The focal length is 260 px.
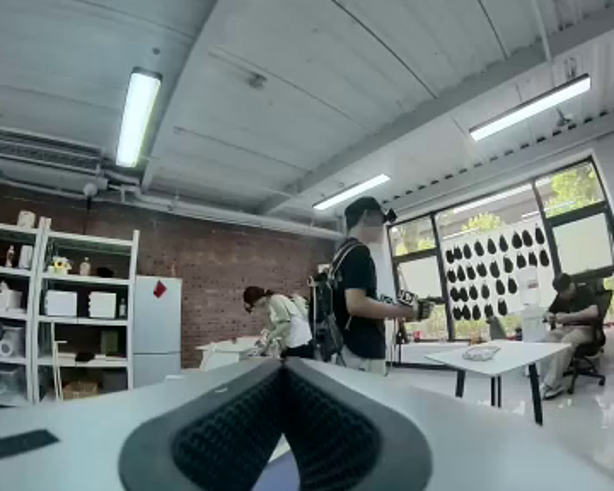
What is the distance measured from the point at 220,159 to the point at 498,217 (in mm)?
4415

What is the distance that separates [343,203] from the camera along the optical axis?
16.502 feet

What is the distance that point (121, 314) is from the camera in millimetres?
2504

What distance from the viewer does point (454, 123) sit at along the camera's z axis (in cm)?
269.9

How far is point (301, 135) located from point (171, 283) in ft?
7.62

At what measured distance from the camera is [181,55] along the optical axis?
157.6cm

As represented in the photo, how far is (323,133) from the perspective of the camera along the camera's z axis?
2.80 metres

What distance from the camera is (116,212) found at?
3.13 metres

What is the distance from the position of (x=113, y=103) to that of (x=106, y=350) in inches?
103.69

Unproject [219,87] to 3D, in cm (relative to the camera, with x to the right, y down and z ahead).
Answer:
(-76.0, -139.7, 197.5)

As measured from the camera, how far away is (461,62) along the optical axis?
1810 mm

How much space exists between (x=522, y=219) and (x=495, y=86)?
2.61 meters

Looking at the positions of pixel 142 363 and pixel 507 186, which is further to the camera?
pixel 507 186

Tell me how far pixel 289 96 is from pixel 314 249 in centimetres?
378.6

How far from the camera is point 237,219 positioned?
4.12 metres

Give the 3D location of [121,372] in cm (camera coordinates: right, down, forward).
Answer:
(-223.6, 160.5, 256.5)

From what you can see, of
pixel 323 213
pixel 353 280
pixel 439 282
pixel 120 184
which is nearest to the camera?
pixel 353 280

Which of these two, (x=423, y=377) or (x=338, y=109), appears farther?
(x=423, y=377)

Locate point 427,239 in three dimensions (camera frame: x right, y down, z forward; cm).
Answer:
(230.0, -10.0, 476.1)

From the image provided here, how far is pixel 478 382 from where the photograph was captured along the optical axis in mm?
2970

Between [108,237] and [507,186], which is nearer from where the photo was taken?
[108,237]

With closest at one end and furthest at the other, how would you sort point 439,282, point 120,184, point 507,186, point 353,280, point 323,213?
point 353,280
point 120,184
point 507,186
point 439,282
point 323,213

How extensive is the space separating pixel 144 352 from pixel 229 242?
88.88 inches
